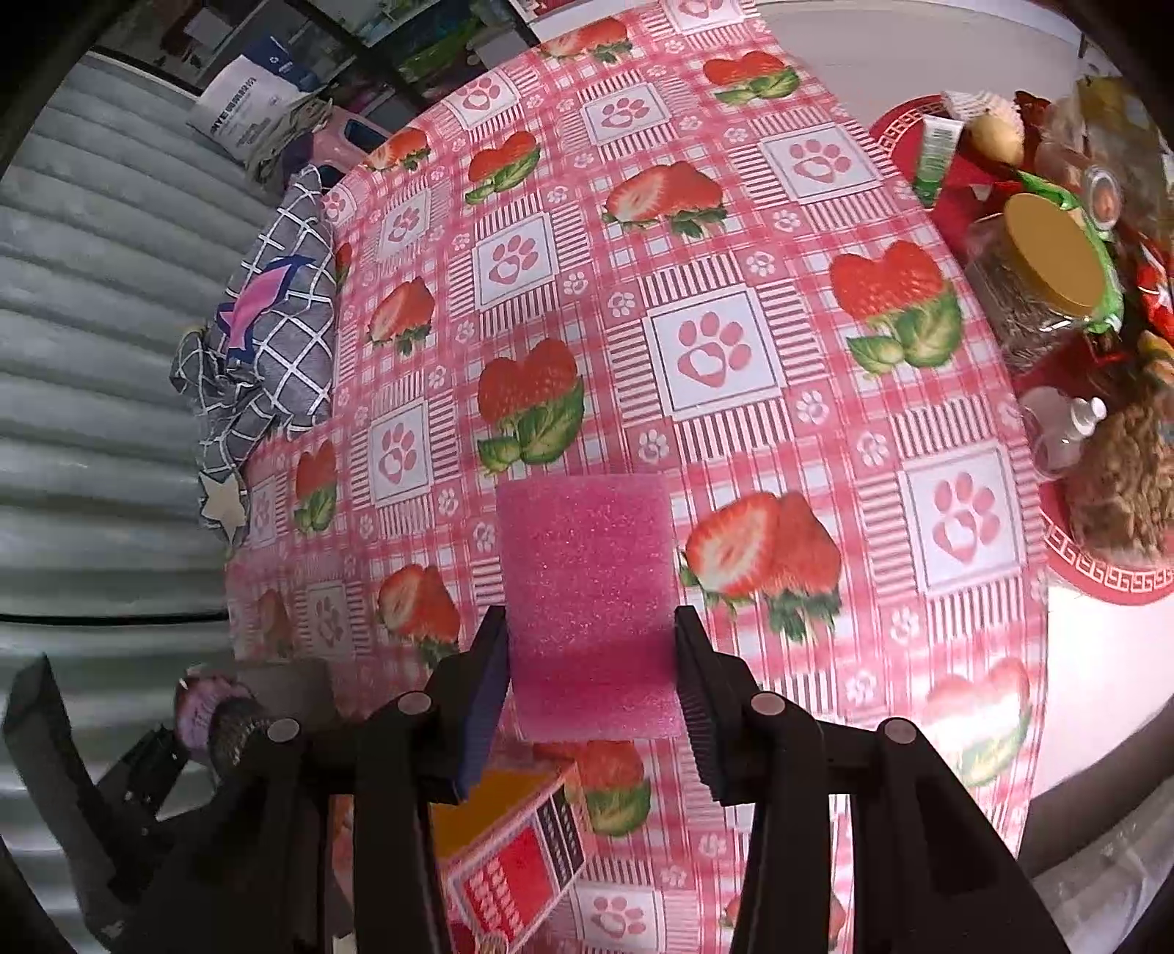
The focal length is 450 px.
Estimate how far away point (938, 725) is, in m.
0.179
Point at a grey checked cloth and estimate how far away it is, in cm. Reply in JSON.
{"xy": [283, 331], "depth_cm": 33.4}
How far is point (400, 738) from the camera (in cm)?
6.5
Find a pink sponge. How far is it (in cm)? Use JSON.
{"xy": [588, 588], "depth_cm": 11.3}
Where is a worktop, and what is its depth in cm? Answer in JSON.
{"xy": [734, 243], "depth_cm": 23.3}
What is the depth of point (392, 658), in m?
0.323
